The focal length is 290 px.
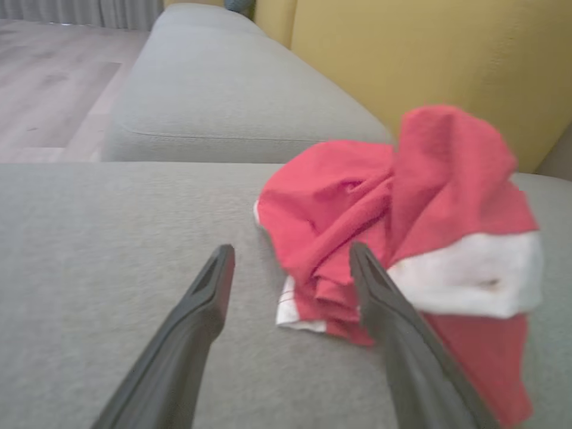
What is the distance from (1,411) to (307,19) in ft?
4.514

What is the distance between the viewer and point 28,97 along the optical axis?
1.283 meters

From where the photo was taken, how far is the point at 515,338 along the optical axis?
12.5 centimetres

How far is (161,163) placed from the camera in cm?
31.6

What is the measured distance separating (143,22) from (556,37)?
11.487 ft

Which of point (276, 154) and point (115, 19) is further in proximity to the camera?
point (115, 19)

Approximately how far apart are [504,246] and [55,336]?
211mm

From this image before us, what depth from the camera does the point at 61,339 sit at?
5.61 inches

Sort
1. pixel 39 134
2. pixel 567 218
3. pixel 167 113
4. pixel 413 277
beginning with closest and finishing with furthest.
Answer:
pixel 413 277 → pixel 567 218 → pixel 167 113 → pixel 39 134

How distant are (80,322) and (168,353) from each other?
12.4cm

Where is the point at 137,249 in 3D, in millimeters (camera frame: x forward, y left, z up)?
(197, 101, -24)

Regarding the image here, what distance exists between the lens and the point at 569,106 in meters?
0.542

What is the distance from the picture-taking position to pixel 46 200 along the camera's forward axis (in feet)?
0.759

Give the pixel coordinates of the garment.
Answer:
(410, 226)

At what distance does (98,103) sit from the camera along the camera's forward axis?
134.2 cm

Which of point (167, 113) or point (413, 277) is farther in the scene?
point (167, 113)

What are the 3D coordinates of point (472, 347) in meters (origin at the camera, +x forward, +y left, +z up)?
(0.121, -0.081, -0.058)

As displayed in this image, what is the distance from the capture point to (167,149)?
1.487 ft
